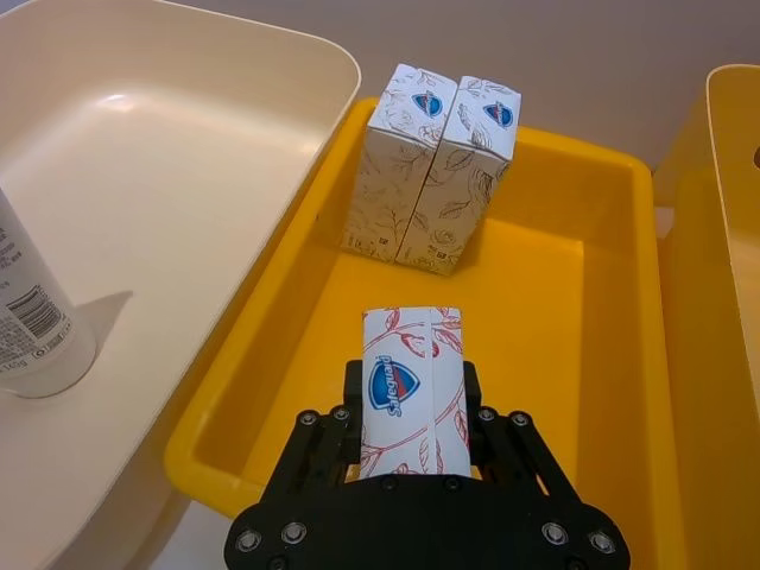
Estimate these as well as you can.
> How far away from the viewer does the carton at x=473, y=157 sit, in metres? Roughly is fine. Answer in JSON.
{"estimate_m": 0.22}
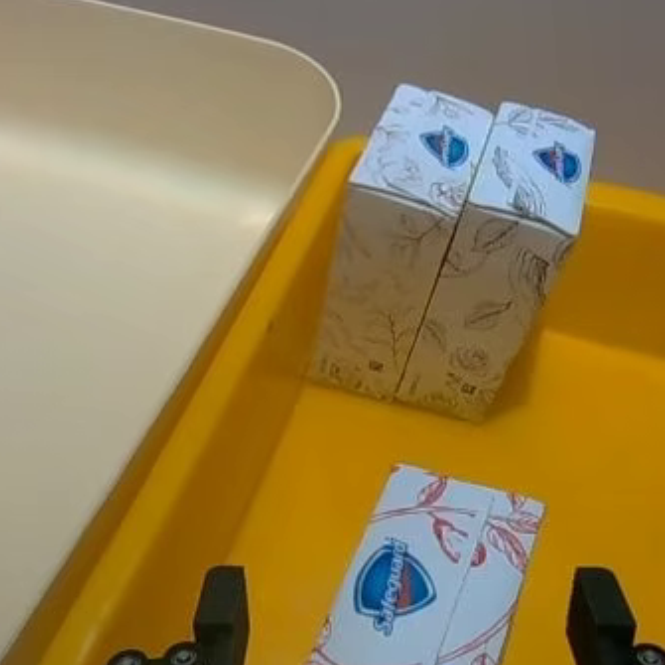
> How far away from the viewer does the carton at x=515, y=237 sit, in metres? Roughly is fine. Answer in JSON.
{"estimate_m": 0.23}
